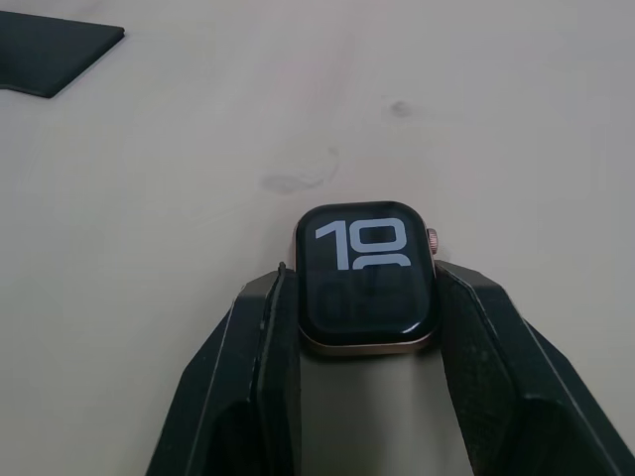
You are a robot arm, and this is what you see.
Is it pixel x=136, y=33 or pixel x=388, y=313 that's closer to the camera? -> Pixel x=388, y=313
Is it pixel x=464, y=338 or pixel x=147, y=317 that's closer to the camera? -> Pixel x=464, y=338
Is it pixel x=274, y=167 or pixel x=173, y=302 that's closer to the camera? -> Pixel x=173, y=302
Depth of pixel x=435, y=321 from the viewer (centimetres)? -> 8.8cm
Tell me how far it is between pixel x=464, y=338 and pixel x=147, y=317. (Unit: centimetres) -> 7.9cm
